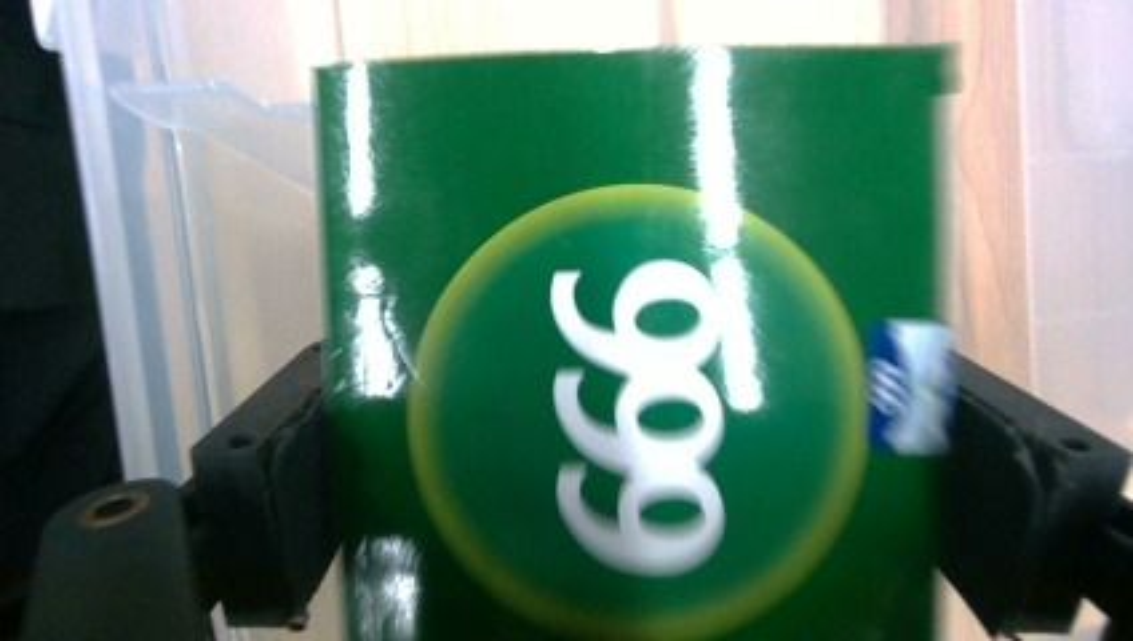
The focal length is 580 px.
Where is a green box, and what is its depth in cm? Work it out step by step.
Location: (629, 268)
Endpoints: (330, 344), (872, 344)
Apparent size = 872 - 330 = 542 px
Actual size ~ 6.4 cm
Depth = focal length * actual size / apparent size = 580 * 6.4 / 542 = 6.8 cm
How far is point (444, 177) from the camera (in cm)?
6.5
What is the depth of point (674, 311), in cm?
6.6
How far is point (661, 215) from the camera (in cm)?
6.6
